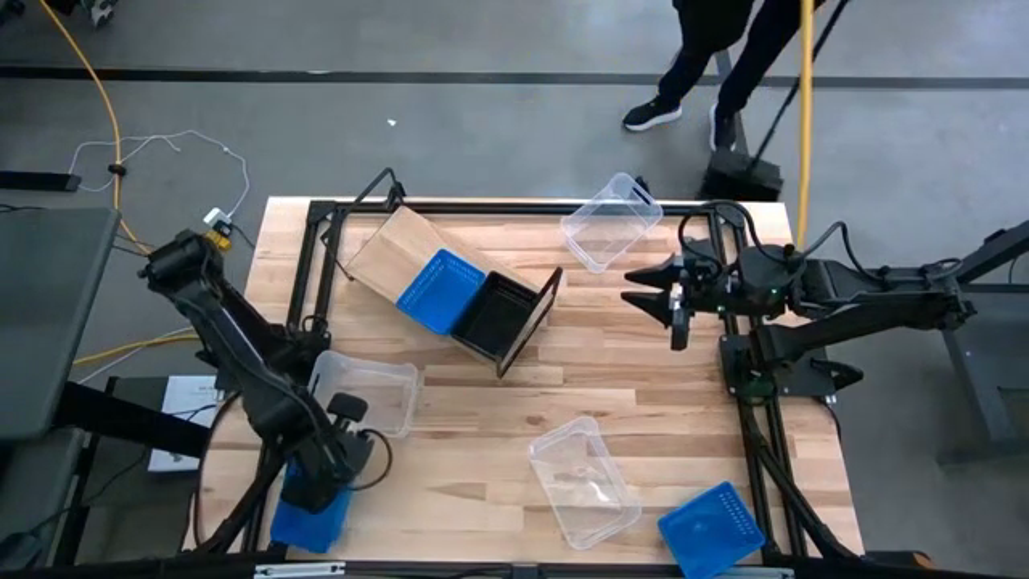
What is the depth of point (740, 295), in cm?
68.1
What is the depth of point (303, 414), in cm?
69.0
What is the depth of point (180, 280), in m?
0.703
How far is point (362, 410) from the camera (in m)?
0.876
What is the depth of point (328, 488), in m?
0.718
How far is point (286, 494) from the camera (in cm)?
78.6
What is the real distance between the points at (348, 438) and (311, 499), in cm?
10.2
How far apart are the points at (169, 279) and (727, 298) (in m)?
0.754
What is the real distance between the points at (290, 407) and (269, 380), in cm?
4.6
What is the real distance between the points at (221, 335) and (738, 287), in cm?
68.6
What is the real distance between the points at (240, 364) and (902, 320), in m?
0.957
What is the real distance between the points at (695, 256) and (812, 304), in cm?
15.6
